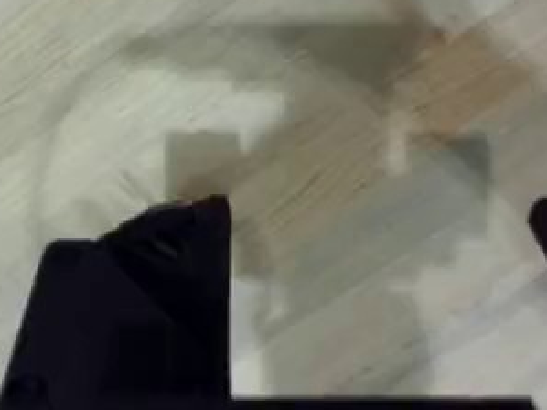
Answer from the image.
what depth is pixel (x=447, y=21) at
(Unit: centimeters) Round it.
The camera is 40 cm from pixel (x=447, y=21).

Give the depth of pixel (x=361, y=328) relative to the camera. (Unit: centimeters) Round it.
The depth is 42 cm.

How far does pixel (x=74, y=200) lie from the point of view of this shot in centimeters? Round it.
Looks like 40 cm.

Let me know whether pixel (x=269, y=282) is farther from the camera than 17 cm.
Yes.

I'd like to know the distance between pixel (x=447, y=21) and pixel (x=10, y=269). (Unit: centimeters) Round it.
30 cm

